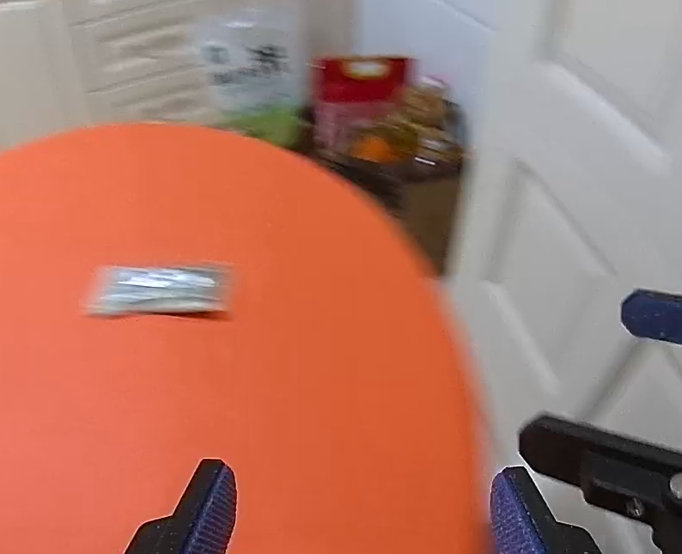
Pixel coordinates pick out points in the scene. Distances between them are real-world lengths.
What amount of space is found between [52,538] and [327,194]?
0.240 metres

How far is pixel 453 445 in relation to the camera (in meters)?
0.207

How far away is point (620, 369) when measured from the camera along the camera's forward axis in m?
0.562

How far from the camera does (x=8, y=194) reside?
35.8 centimetres

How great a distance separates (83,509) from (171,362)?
0.080 metres

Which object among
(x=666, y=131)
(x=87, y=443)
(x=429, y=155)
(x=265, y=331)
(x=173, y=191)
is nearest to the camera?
(x=87, y=443)

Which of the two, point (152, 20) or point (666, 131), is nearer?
point (666, 131)

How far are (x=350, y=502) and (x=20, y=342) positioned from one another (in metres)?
0.192

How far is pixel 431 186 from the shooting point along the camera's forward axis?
1.043 m

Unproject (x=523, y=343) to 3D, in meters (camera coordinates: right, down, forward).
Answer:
(0.278, 0.099, 0.803)

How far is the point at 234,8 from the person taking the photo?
135.9 centimetres

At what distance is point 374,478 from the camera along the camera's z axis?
0.652 feet

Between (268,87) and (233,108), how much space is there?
0.114 metres

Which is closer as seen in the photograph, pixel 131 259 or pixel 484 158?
pixel 131 259

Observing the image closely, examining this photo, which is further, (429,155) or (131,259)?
(429,155)

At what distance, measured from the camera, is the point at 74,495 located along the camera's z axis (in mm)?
194

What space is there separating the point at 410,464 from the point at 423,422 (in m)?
0.020

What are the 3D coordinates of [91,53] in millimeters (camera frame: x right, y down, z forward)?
(-677, -624, 1302)

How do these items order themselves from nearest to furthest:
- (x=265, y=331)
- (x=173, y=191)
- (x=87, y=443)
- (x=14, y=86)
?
(x=87, y=443) → (x=265, y=331) → (x=173, y=191) → (x=14, y=86)

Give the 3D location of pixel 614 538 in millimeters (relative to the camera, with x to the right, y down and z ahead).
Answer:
(361, 337, 597)

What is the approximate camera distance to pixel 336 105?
1256 mm

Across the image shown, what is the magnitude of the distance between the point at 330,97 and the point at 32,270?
105.2cm

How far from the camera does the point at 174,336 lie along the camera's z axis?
0.835 feet
